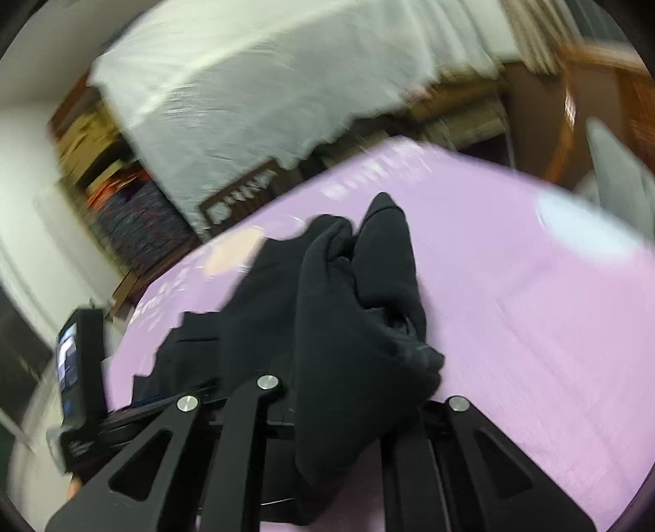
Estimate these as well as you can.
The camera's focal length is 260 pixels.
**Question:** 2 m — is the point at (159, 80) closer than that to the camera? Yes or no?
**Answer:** Yes.

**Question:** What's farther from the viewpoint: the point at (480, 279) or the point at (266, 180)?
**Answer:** The point at (266, 180).

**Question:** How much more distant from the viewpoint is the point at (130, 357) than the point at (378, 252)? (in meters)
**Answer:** Approx. 0.276 m.

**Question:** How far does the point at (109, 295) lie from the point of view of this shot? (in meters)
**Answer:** Approx. 1.036 m.

